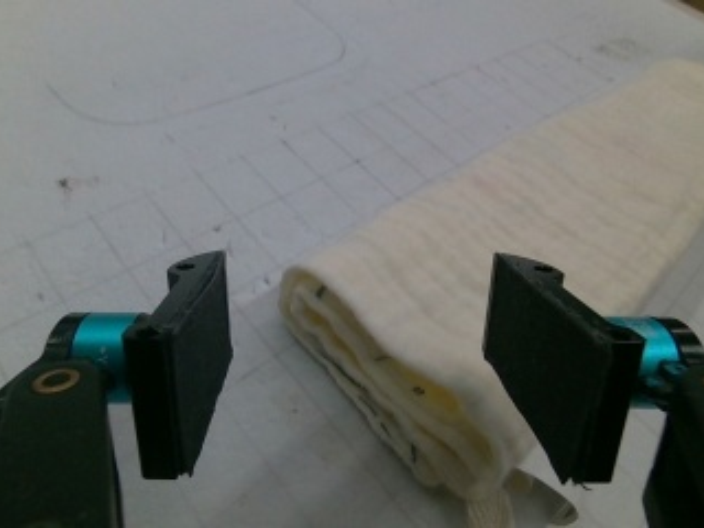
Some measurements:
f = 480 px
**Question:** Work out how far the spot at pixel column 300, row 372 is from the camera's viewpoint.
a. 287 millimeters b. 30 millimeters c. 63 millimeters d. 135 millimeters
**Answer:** d

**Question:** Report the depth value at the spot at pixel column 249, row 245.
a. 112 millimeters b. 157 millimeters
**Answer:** b

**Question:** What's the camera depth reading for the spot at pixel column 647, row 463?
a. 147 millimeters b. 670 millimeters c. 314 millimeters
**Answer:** a

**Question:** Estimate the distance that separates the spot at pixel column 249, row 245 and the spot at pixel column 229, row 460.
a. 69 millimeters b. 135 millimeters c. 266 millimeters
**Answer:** a

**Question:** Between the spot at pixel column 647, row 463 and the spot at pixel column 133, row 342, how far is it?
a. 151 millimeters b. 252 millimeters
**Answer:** a

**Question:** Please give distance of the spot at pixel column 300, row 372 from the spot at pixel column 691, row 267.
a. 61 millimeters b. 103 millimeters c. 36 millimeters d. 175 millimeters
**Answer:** d

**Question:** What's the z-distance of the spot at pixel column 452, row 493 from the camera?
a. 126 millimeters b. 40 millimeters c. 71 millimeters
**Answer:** a

